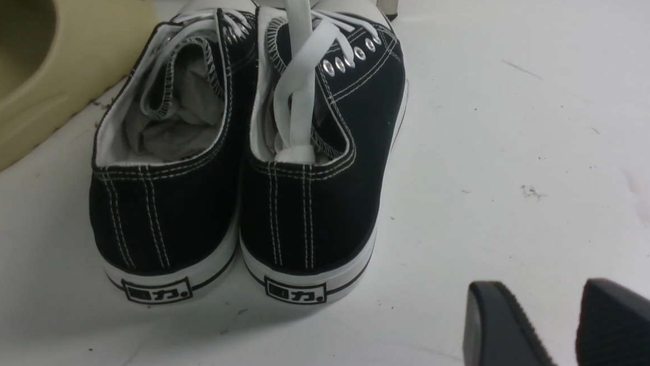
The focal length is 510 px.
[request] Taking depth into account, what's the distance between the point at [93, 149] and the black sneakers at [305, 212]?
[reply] 0.106 m.
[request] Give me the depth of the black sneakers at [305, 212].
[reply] 0.229 m.
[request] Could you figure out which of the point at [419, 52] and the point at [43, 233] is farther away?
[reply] The point at [419, 52].
